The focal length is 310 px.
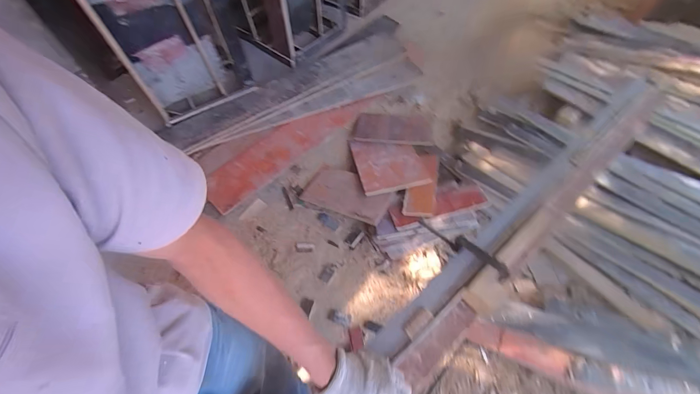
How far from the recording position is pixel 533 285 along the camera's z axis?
50.90 inches

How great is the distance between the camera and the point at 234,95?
2093 millimetres

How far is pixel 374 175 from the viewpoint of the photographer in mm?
1730

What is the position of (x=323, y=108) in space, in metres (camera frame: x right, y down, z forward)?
(-0.175, -0.576, 2.040)

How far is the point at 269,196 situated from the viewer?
1.763 m

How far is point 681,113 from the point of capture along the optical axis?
1.675m

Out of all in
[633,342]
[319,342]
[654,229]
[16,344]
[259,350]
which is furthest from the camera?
[654,229]

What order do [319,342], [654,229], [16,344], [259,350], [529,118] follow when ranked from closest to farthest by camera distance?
[16,344] → [319,342] → [259,350] → [654,229] → [529,118]

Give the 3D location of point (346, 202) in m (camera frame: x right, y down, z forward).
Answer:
(-0.019, 0.029, 1.648)

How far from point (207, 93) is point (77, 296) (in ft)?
7.245

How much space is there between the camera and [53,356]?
0.186 m

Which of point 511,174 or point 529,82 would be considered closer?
point 511,174

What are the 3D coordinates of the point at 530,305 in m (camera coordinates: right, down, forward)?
(0.713, 0.426, 1.237)

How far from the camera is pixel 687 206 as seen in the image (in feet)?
4.505

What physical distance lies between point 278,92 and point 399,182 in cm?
107.8

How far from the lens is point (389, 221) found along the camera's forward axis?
150.7 centimetres

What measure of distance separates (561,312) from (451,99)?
147.9cm

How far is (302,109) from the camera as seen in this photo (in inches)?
79.94

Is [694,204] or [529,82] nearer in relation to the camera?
[694,204]

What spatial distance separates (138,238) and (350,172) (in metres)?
1.557

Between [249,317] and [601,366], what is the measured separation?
4.283ft

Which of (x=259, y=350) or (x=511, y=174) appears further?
(x=511, y=174)

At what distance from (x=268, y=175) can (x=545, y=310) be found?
4.894 feet
